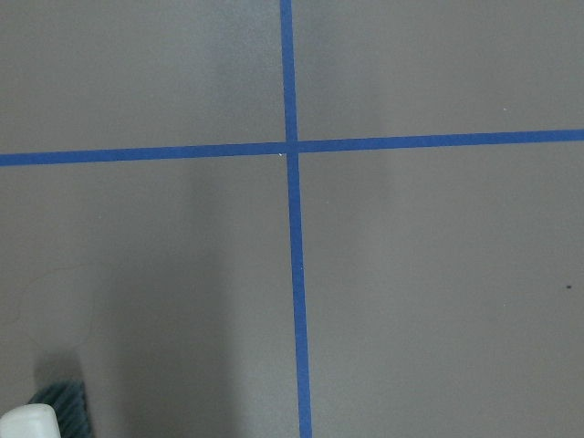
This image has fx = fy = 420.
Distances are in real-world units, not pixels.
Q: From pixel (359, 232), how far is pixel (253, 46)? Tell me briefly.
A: Pixel (359, 232) and pixel (253, 46) sit about 18.2 cm from each other.
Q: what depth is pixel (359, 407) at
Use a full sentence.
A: The distance between the camera and pixel (359, 407) comes out to 34.6 cm.
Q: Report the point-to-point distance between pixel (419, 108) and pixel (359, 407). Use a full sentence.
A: Measured in 3D, the distance from pixel (419, 108) to pixel (359, 407) is 25.5 cm.
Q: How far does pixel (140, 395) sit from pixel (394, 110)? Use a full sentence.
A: The actual distance between pixel (394, 110) and pixel (140, 395) is close to 31.6 cm.
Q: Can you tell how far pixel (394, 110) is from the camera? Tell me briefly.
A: Looking through the camera, pixel (394, 110) is about 35.9 cm away.
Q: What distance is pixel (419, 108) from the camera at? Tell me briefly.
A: Along the camera's viewing axis, pixel (419, 108) is 36.0 cm out.
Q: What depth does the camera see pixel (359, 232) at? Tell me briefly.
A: The camera sees pixel (359, 232) at a depth of 35.4 cm.
